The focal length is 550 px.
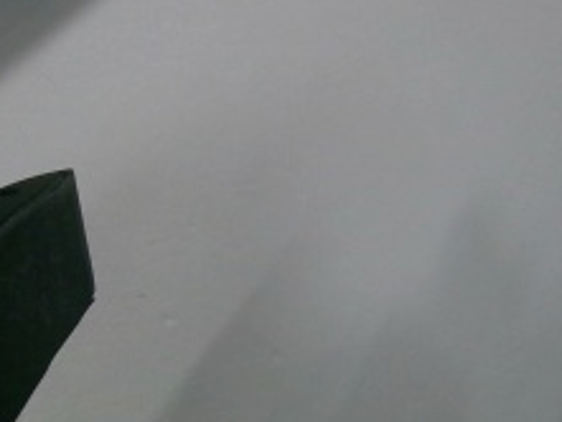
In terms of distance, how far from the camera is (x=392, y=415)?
12.0cm

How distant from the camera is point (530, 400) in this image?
11.8cm

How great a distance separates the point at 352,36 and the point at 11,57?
116 millimetres

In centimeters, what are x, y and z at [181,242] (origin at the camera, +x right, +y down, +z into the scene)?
(-2.6, 0.8, 14.8)

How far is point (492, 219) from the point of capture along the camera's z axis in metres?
0.141

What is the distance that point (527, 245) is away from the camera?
136 mm

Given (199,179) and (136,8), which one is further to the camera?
(136,8)

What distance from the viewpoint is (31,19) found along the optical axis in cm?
20.1

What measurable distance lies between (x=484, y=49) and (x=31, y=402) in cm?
15.9

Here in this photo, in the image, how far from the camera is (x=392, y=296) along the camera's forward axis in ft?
0.439

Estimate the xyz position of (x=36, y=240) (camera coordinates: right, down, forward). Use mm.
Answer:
(-36, 4, 84)

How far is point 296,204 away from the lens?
0.150m

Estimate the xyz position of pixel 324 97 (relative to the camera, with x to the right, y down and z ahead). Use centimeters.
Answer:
(1.3, -3.4, 16.7)

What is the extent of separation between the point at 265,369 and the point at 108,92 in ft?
0.340

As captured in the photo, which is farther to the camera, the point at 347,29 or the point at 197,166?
the point at 347,29

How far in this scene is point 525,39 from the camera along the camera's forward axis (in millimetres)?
169

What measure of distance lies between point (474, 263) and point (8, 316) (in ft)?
0.339

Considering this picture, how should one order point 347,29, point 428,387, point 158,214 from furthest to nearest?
point 347,29 > point 158,214 > point 428,387

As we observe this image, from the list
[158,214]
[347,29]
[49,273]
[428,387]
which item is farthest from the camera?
[347,29]

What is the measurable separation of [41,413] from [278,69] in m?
0.115

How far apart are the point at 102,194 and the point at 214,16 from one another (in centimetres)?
7.5

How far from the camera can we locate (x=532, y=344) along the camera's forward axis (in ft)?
0.406

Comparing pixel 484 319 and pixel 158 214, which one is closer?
pixel 484 319
